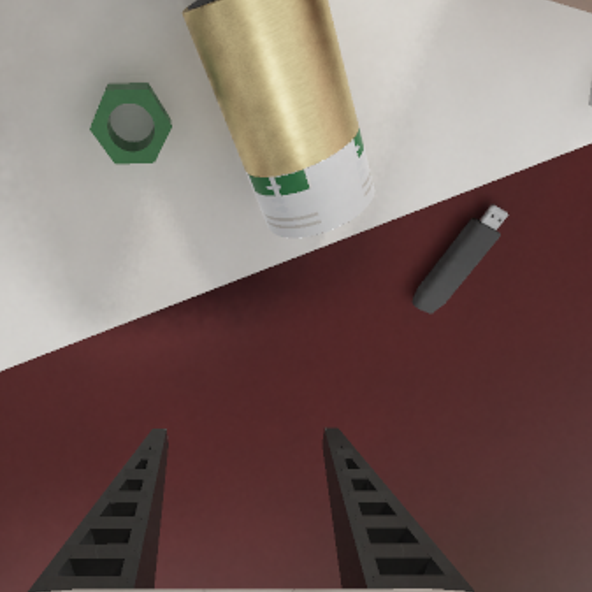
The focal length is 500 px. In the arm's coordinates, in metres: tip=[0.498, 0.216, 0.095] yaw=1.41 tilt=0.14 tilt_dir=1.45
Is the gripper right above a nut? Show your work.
Nut: pixel (120, 144)
Where the gripper would land: (224, 341)
Offset right in the image ≈ -0.030 m
Offset up in the image ≈ 0.079 m
Image right, in the arm's axes = (cos(yaw), sin(yaw)) = (cos(1.41), sin(1.41)) = (0.160, 0.987)
Image up, in the arm's axes = (-sin(yaw), cos(yaw)) = (-0.987, 0.160)
Move = offset right × image right + offset up × image up = -0.030 × (0.160, 0.987) + 0.079 × (-0.987, 0.160) = (-0.083, -0.017) m
New position = tip + move = (0.498, 0.216) + (-0.083, -0.017) = (0.415, 0.199) m
Distance to move = √((-0.083)² + (-0.017)²) = 0.085 m
Lined up (within 0.02 m)? 0.085 ≥ 0.02, so no
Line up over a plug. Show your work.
Plug: pixel (459, 260)
Where the gripper would land: (224, 341)
Offset right in the image ≈ 0.086 m
Offset up in the image ≈ 0.033 m
Image right, in the arm's axes = (cos(yaw), sin(yaw)) = (cos(1.41), sin(1.41)) = (0.160, 0.987)
Image up, in the arm's axes = (-sin(yaw), cos(yaw)) = (-0.987, 0.160)
Move = offset right × image right + offset up × image up = 0.086 × (0.160, 0.987) + 0.033 × (-0.987, 0.160) = (-0.019, 0.090) m
New position = tip + move = (0.498, 0.216) + (-0.019, 0.090) = (0.479, 0.306) m
Distance to move = √((-0.019)² + 0.090²) = 0.092 m
Lined up already (within 0.02 m)? 0.092 ≥ 0.02, so no
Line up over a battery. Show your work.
Battery: pixel (285, 93)
Where the gripper would land: (224, 341)
Offset right in the image ≈ 0.011 m
Offset up in the image ≈ 0.096 m
Image right, in the arm's axes = (cos(yaw), sin(yaw)) = (cos(1.41), sin(1.41)) = (0.160, 0.987)
Image up, in the arm's axes = (-sin(yaw), cos(yaw)) = (-0.987, 0.160)
Move = offset right × image right + offset up × image up = 0.011 × (0.160, 0.987) + 0.096 × (-0.987, 0.160) = (-0.093, 0.026) m
New position = tip + move = (0.498, 0.216) + (-0.093, 0.026) = (0.405, 0.242) m
Distance to move = √((-0.093)² + 0.026²) = 0.097 m
Lined up already (within 0.02 m)? 0.097 ≥ 0.02, so no
